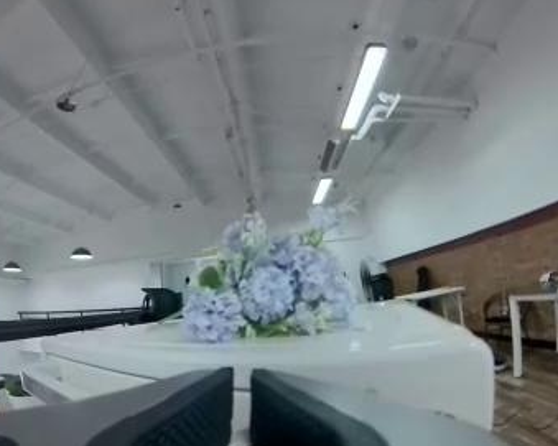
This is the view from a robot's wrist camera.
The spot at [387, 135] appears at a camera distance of 12.3ft.
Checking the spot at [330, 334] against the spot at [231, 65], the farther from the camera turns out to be the spot at [231, 65].
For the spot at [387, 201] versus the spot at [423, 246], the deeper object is the spot at [387, 201].
